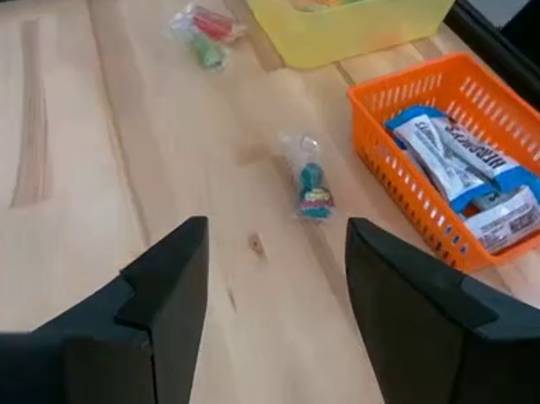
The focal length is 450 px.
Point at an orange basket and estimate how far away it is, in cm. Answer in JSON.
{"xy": [450, 84], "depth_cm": 36.2}
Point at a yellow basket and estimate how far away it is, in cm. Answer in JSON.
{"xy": [319, 37], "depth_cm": 39.2}
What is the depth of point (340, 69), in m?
0.422
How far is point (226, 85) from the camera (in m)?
0.407
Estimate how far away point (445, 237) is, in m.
0.281
